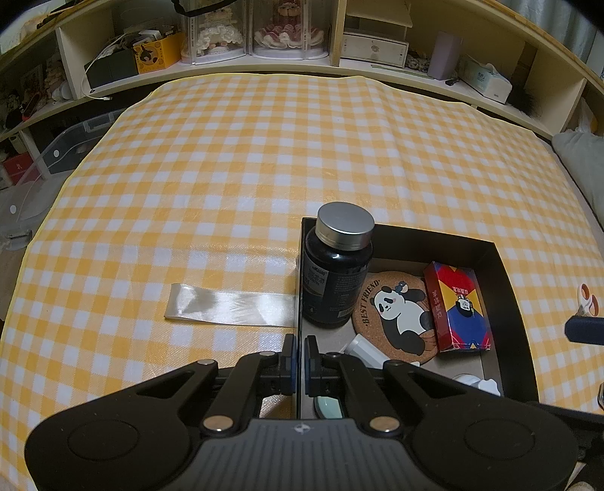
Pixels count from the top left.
What's the depth of point [519, 164] in this frame? [cm]
=> About 41.9 centimetres
Point [362, 105] — depth? [cm]
=> About 43.2 centimetres
From the camera, how far is the silver cap located at [345, 224]? [cm]
=> About 18.6 centimetres
Tell me how much more distant the panda coaster located at [396, 311] is than point [124, 372]. [cm]
=> About 5.1 centimetres
Need to know the nearer one: point [190, 178] or the black box located at [508, 315].
=> The black box located at [508, 315]
How much is the distance from point [519, 164] to point [190, 178]? [cm]
=> About 61.0 centimetres
